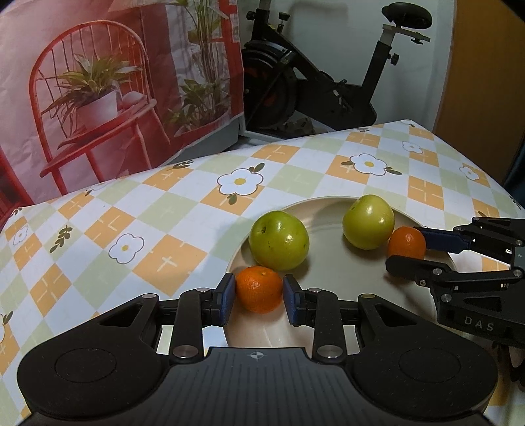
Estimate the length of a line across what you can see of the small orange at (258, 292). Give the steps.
Actual span ~ 3.1 cm
Opposite edges: (258, 313), (259, 266)
Apparent span = sqrt((259 - 258)**2 + (313 - 266)**2) = 47 px
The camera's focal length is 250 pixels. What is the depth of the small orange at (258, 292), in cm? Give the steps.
Depth = focal length * actual span / apparent span = 250 * 3.1 / 47 = 16.5 cm
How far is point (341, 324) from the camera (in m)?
0.07
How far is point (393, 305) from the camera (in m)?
0.08
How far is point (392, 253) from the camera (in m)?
0.18
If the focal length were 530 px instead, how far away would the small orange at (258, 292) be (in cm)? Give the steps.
Depth = focal length * actual span / apparent span = 530 * 3.1 / 47 = 35.0 cm
